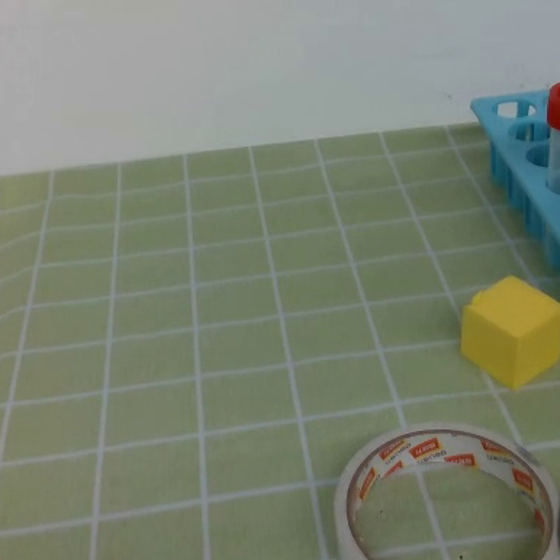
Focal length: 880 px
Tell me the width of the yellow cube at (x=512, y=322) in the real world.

Best guess: 5.5 cm.

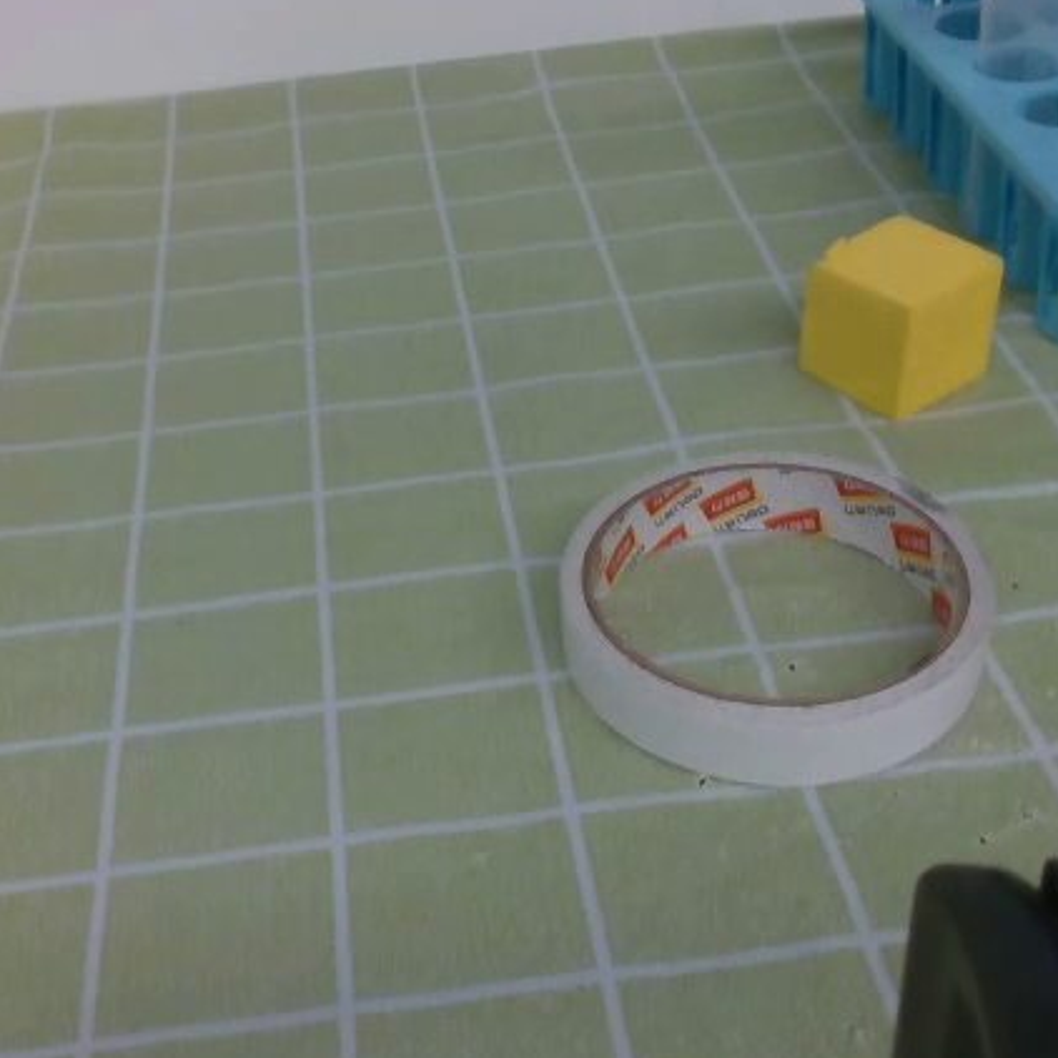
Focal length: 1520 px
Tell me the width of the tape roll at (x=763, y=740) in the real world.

Best guess: 9.0 cm.

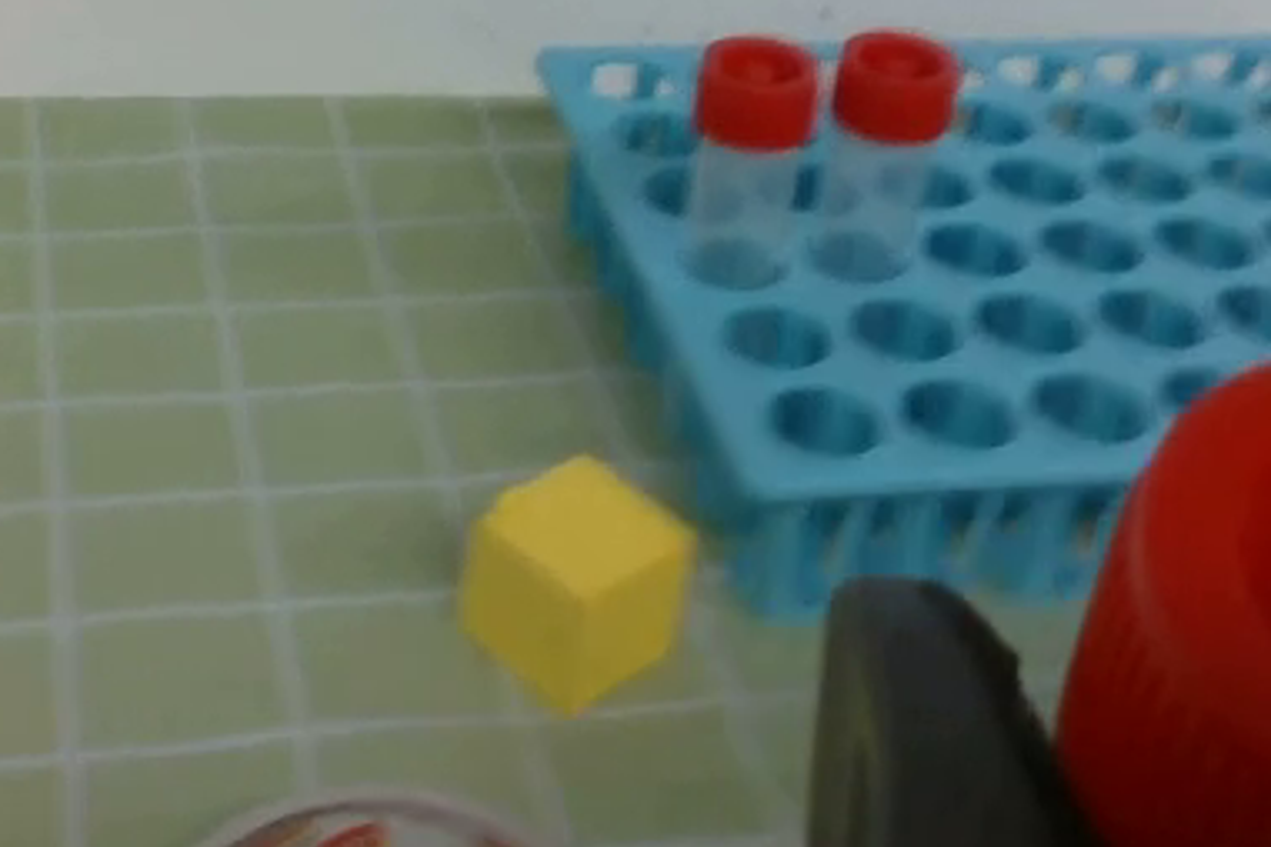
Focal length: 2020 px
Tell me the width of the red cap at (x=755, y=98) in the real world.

Best guess: 2.9 cm.

